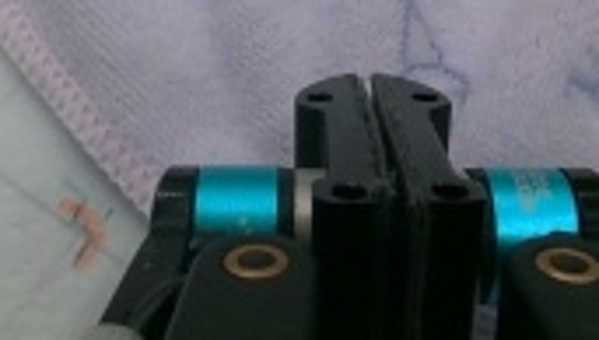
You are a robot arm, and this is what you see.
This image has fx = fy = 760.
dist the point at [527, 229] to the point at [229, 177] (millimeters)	33
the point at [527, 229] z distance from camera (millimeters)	83
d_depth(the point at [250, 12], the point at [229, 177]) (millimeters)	26
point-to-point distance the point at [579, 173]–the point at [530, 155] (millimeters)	17
